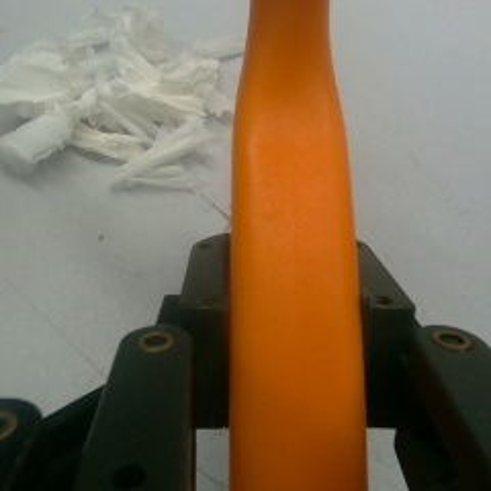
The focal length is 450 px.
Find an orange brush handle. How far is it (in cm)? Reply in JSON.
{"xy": [299, 440], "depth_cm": 7.0}
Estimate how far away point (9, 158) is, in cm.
23.2
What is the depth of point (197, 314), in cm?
7.8
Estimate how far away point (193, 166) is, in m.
0.238
